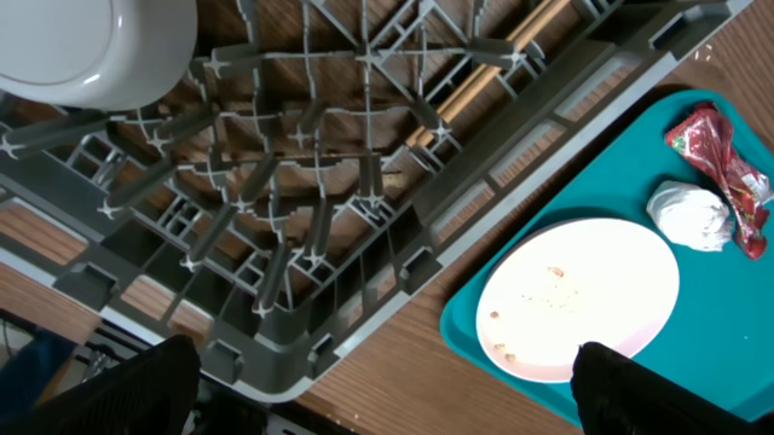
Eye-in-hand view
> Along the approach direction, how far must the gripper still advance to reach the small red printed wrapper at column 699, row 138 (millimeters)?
The axial distance from the jaws to the small red printed wrapper at column 699, row 138 is 228 millimeters.
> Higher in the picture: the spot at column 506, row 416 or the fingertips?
In the picture, the fingertips appear higher than the spot at column 506, row 416.
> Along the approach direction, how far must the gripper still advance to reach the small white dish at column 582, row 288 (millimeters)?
The axial distance from the jaws to the small white dish at column 582, row 288 is 232 millimeters.
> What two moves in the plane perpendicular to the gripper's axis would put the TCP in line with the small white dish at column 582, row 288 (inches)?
To center the small white dish at column 582, row 288 on the tool axis, the gripper moves 7.2 inches to the right and 5.8 inches down.
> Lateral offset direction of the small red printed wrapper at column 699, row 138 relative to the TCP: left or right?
To bring the tool in line with the small red printed wrapper at column 699, row 138, nudge it right.
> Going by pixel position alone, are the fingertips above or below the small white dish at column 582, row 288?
The fingertips appear below the small white dish at column 582, row 288 in the image.
